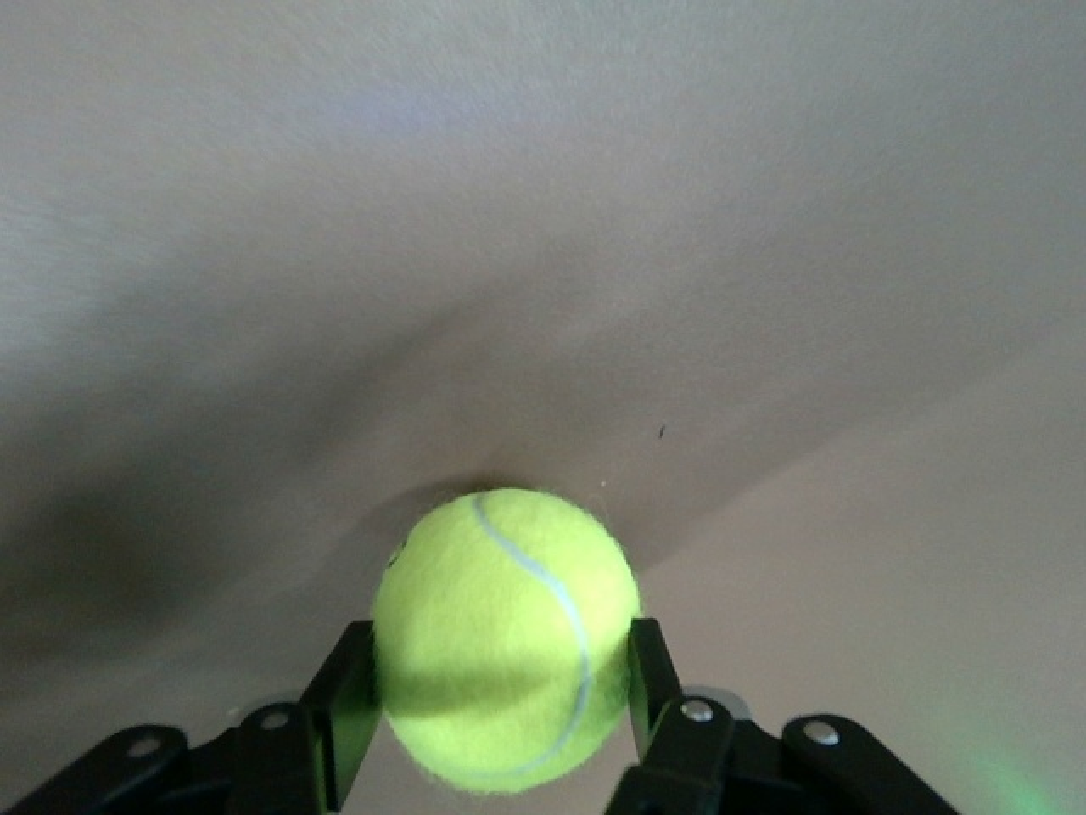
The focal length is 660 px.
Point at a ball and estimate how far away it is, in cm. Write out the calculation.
Location: (506, 603)
Endpoints: (375, 640), (626, 640)
Size in pixels = 626 - 375 = 251 px
Actual size ~ 5.7 cm
Distance = focal length * actual size / size in pixels = 660 * 5.7 / 251 = 15.0 cm
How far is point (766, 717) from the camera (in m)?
0.257
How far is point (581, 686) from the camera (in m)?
0.140
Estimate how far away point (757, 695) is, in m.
0.254
